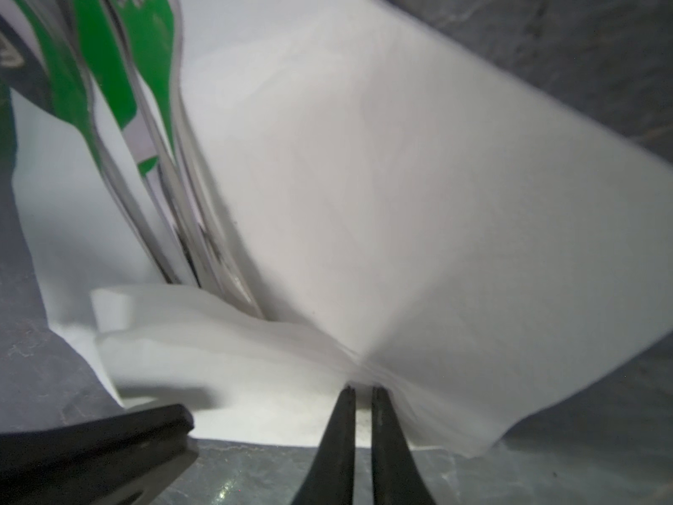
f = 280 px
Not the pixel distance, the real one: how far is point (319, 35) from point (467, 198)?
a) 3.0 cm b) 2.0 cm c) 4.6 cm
c)
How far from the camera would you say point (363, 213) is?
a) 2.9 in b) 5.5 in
a)
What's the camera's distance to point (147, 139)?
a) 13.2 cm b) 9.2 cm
b)
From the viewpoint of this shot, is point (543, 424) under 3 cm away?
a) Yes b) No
b)
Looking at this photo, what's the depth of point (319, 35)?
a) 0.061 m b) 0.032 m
a)
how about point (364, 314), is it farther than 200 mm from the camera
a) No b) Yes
a)
